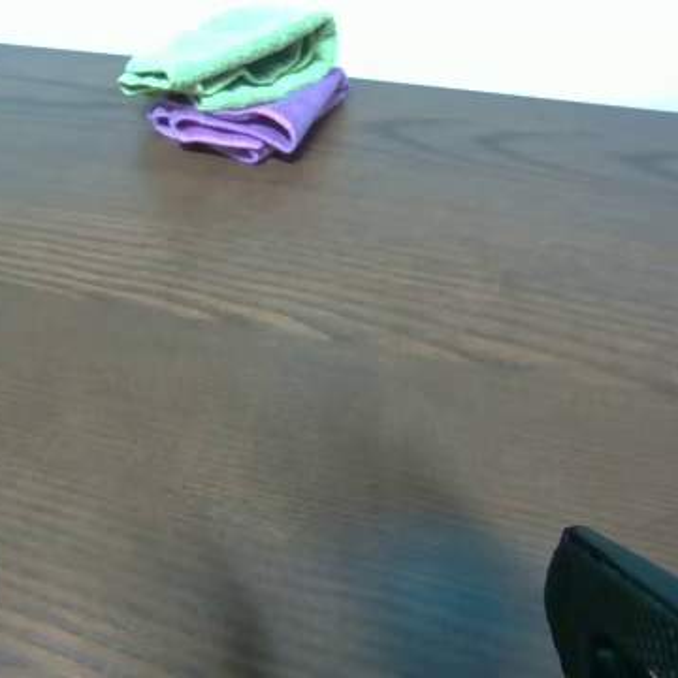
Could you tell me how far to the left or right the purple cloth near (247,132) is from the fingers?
12 mm to the left
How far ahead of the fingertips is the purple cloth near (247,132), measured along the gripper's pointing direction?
about 386 mm
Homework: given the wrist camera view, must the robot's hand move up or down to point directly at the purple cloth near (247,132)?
up
